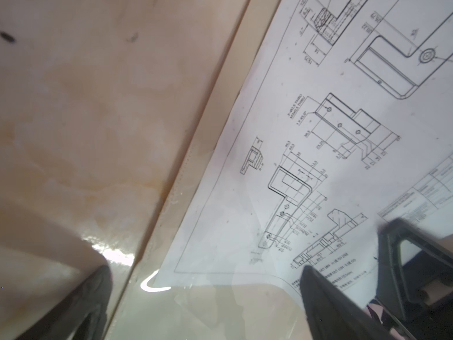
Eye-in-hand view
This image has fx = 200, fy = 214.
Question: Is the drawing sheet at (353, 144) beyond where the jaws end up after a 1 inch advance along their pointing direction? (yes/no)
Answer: yes

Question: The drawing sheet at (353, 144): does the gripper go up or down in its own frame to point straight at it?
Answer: up

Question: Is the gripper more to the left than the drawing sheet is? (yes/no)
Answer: yes

